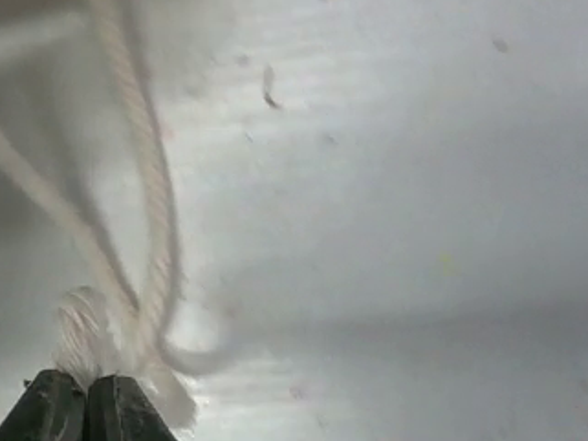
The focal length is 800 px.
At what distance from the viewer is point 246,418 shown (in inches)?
8.78

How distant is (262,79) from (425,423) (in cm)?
9.9

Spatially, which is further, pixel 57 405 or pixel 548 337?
pixel 548 337

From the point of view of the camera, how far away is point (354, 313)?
21.7 cm

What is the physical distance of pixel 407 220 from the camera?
0.700ft

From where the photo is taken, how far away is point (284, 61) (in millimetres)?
212

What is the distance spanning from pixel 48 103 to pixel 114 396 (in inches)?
4.90

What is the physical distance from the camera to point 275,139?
214 mm

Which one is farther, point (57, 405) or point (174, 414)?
point (174, 414)

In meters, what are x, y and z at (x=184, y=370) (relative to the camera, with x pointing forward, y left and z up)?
(0.224, 0.031, -0.043)

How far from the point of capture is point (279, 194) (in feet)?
0.708

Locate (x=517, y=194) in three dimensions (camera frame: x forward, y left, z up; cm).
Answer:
(21.0, -5.2, 0.6)

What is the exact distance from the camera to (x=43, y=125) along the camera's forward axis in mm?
221

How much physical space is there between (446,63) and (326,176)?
3.8 centimetres

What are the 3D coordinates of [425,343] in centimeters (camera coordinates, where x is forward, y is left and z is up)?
(21.5, -3.3, -3.2)

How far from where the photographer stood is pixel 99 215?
0.728 feet

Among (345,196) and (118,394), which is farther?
(345,196)

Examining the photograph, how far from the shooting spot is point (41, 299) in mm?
226

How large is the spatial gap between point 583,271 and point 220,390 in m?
0.095

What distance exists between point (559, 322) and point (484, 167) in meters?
0.042

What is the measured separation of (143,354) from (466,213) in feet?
0.304
